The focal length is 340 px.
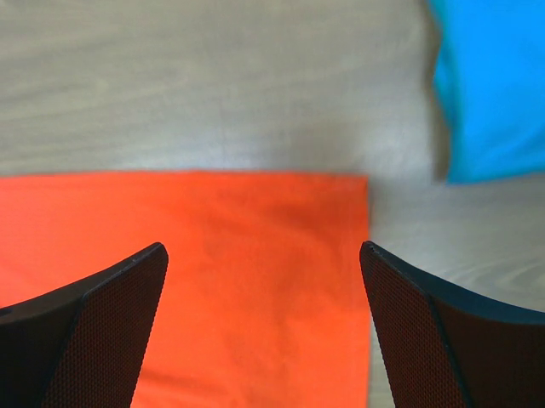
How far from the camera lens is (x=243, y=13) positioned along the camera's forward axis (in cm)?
21.9

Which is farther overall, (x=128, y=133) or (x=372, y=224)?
(x=128, y=133)

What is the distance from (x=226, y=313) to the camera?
0.826 feet

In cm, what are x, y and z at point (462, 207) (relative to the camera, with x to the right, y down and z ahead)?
(12.0, 0.1, 21.1)

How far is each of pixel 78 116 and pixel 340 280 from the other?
0.23 meters

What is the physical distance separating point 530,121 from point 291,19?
15.1 centimetres

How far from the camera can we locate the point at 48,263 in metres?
0.28

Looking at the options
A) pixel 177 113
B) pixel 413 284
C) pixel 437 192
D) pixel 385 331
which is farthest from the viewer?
pixel 177 113

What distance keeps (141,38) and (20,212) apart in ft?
0.58

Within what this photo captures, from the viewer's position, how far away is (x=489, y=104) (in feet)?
0.58

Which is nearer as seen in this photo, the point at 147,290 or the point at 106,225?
the point at 147,290

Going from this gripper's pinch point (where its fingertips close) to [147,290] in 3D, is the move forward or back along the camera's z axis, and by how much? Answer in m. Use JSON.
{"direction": "back", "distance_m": 0.023}

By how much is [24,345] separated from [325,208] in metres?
0.18

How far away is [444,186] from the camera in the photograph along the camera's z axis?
0.21m

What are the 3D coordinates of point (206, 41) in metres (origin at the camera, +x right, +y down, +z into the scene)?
(-0.047, -0.112, 0.227)

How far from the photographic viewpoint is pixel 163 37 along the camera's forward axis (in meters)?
0.23

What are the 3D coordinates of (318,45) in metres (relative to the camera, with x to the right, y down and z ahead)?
(0.028, -0.103, 0.214)

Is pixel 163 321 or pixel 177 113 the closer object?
pixel 177 113

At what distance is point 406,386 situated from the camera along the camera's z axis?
0.10 metres

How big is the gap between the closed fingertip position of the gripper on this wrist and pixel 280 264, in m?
0.09

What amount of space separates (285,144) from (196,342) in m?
0.17

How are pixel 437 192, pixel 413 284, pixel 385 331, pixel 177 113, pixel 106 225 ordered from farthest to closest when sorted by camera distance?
pixel 106 225
pixel 177 113
pixel 437 192
pixel 385 331
pixel 413 284

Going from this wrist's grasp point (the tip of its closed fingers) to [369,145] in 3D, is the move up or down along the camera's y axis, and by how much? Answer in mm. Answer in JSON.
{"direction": "up", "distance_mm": 59}

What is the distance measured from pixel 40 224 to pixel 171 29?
18.9cm

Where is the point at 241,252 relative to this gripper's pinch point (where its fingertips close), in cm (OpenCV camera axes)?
(-1.8, 1.5, 9.4)

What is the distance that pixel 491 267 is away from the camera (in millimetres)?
213

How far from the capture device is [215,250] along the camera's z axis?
24.7cm
